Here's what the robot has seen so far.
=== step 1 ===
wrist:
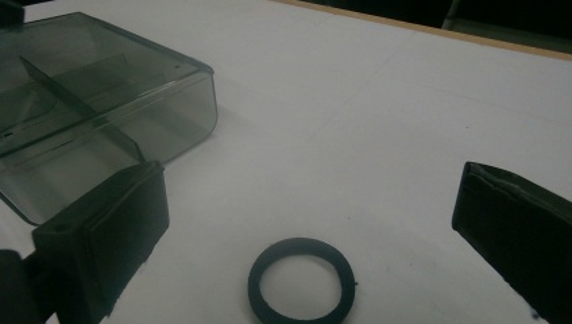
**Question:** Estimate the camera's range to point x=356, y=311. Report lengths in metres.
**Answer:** ~0.124 metres

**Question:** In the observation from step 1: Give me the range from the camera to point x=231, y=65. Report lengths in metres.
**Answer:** ~0.298 metres

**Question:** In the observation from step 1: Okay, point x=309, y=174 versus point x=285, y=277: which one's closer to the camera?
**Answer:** point x=285, y=277

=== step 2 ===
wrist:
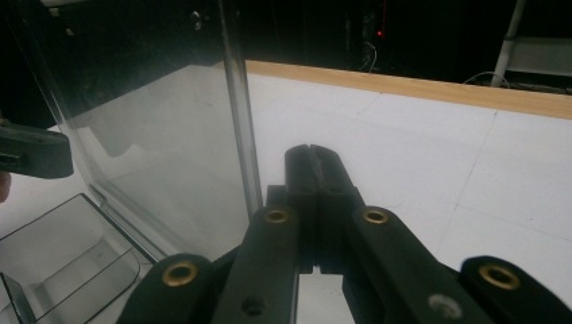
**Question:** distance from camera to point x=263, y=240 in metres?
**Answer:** ~0.062 metres

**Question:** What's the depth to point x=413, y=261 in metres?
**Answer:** ~0.055 metres

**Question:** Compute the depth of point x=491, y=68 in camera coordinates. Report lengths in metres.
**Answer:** ~1.362 metres

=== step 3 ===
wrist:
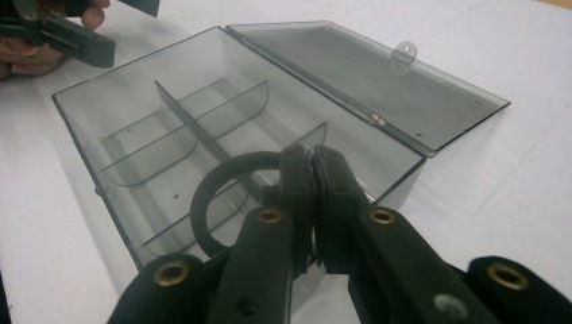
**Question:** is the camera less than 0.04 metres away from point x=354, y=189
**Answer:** nope

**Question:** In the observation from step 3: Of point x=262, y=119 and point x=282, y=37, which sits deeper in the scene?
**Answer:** point x=282, y=37

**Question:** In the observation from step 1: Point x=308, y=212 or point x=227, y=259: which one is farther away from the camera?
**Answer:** point x=308, y=212

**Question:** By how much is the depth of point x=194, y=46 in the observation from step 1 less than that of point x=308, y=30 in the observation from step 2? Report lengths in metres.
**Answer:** 1.155 metres

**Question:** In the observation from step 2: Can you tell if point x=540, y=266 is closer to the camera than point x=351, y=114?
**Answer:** yep

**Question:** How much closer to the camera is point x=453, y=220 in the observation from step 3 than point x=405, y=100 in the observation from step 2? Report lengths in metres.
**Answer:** 0.175 metres

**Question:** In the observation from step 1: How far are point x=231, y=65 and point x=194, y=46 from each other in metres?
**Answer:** ~0.069 metres

